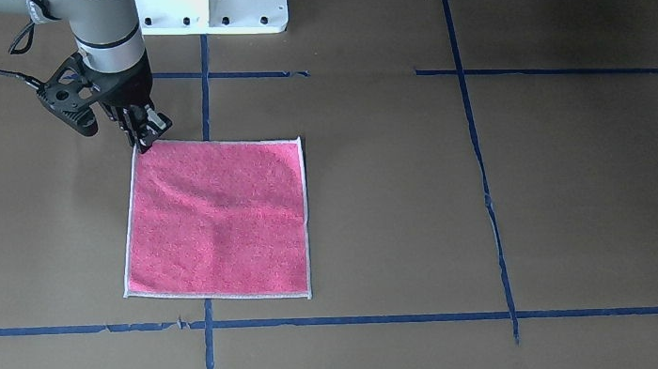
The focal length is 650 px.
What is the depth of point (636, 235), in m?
0.919
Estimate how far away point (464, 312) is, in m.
0.855
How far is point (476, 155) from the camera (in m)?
0.963
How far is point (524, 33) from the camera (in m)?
1.063
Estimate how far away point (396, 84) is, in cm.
100.9
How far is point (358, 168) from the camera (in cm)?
94.2
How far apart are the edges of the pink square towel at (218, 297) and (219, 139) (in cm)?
24.0
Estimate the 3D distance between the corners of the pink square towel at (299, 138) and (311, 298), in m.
0.240
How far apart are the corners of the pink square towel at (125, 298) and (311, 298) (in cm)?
24.3
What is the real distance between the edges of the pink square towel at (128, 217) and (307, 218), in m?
0.246
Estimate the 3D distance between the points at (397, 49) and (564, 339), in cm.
50.7
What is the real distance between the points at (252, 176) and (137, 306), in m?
0.245
